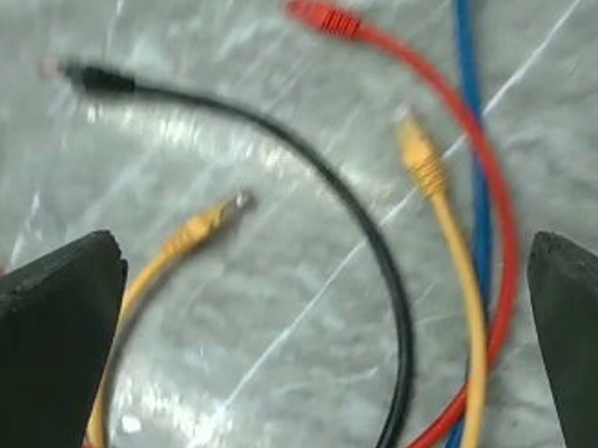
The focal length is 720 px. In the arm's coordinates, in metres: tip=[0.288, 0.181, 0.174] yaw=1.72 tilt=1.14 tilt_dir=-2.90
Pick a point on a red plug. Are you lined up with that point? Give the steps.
Red plug: at (323, 15)
Going straight down, the gripper lands at: (414, 300)
Offset right in the picture ≈ -0.036 m
Offset up in the picture ≈ 0.126 m
Picture right, in the arm's axes = (cos(yaw), sin(yaw)) = (cos(1.72), sin(1.72)) = (-0.149, 0.989)
Picture up, in the arm's axes = (-sin(yaw), cos(yaw)) = (-0.989, -0.149)
Move = offset right · picture right + offset up · picture up = -0.036 · (-0.149, 0.989) + 0.126 · (-0.989, -0.149) = (-0.119, -0.054) m
Target = tip + move = (0.288, 0.181) + (-0.119, -0.054) = (0.169, 0.127) m
Length of the move = √((-0.119)² + (-0.054)²) = 0.131 m
Lined up (within 0.02 m)? 0.131 ≥ 0.02, so no
